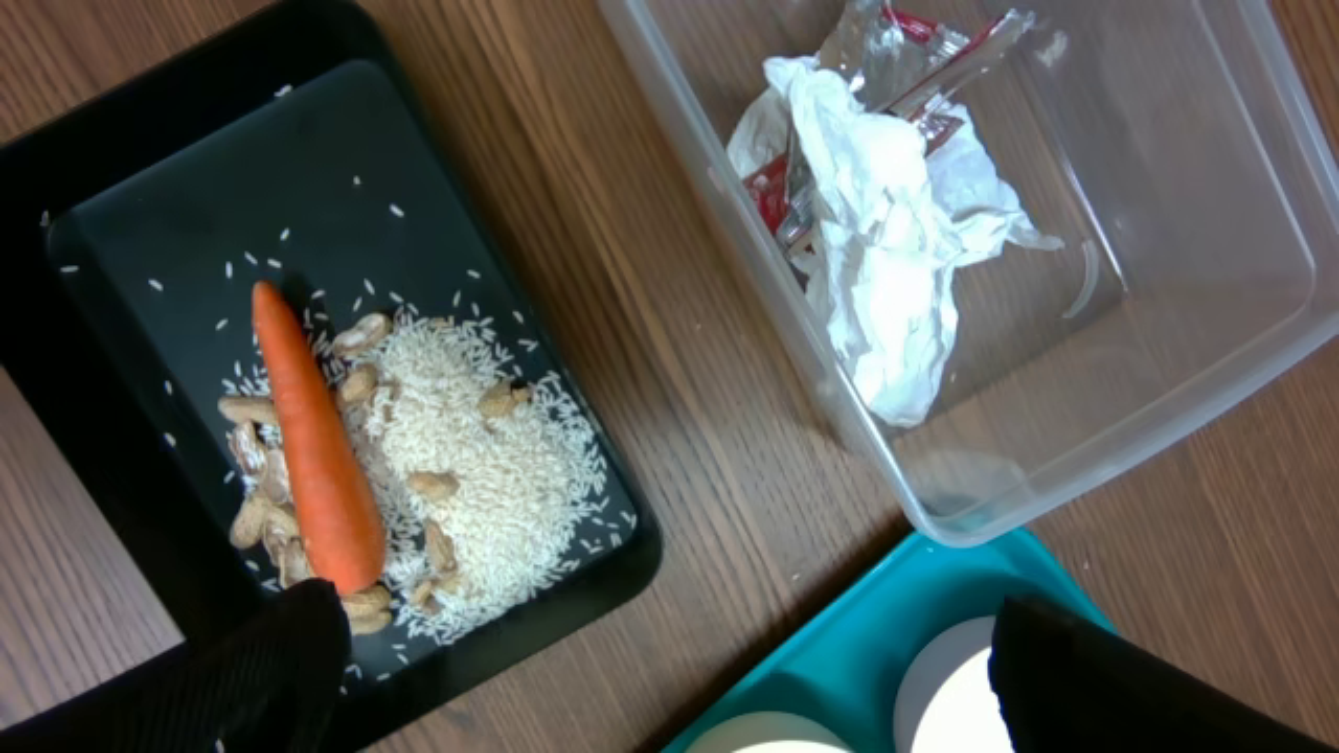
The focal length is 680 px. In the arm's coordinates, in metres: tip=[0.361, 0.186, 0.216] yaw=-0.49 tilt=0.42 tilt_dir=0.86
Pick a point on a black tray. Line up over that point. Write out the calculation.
Black tray: pixel (160, 185)
Spot straight below the gripper: (622, 428)
Offset right in the picture ≈ -0.200 m
Offset up in the picture ≈ 0.104 m
Picture right, in the arm's axes = (cos(yaw), sin(yaw)) = (cos(-0.49), sin(-0.49)) = (0.882, -0.471)
Picture up, in the arm's axes = (-sin(yaw), cos(yaw)) = (0.471, 0.882)
Move = offset right × picture right + offset up × picture up = -0.200 × (0.882, -0.471) + 0.104 × (0.471, 0.882) = (-0.127, 0.186) m
Goal = tip + move = (0.361, 0.186) + (-0.127, 0.186) = (0.234, 0.372) m
Length of the move = √((-0.127)² + 0.186²) = 0.225 m
Lined up before moving (within 0.02 m)? 0.225 ≥ 0.02, so no
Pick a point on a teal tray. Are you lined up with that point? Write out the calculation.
Teal tray: pixel (829, 678)
Spot straight below the gripper: (622, 428)
Offset right in the picture ≈ 0.101 m
Offset up in the picture ≈ -0.122 m
Picture right, in the arm's axes = (cos(yaw), sin(yaw)) = (cos(-0.49), sin(-0.49)) = (0.882, -0.471)
Picture up, in the arm's axes = (-sin(yaw), cos(yaw)) = (0.471, 0.882)
Move = offset right × picture right + offset up × picture up = 0.101 × (0.882, -0.471) + (-0.122) × (0.471, 0.882) = (0.032, -0.155) m
Goal = tip + move = (0.361, 0.186) + (0.032, -0.155) = (0.393, 0.031) m
Length of the move = √(0.032² + (-0.155)²) = 0.158 m
Lined up (within 0.02 m)? 0.158 ≥ 0.02, so no
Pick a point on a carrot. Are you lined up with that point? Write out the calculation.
Carrot: pixel (331, 492)
Spot straight below the gripper: (622, 428)
Offset right in the picture ≈ -0.121 m
Offset up in the picture ≈ -0.025 m
Picture right, in the arm's axes = (cos(yaw), sin(yaw)) = (cos(-0.49), sin(-0.49)) = (0.882, -0.471)
Picture up, in the arm's axes = (-sin(yaw), cos(yaw)) = (0.471, 0.882)
Move = offset right × picture right + offset up × picture up = -0.121 × (0.882, -0.471) + (-0.025) × (0.471, 0.882) = (-0.118, 0.035) m
Goal = tip + move = (0.361, 0.186) + (-0.118, 0.035) = (0.243, 0.221) m
Length of the move = √((-0.118)² + 0.035²) = 0.123 m
Lined up (within 0.02 m)? 0.123 ≥ 0.02, so no
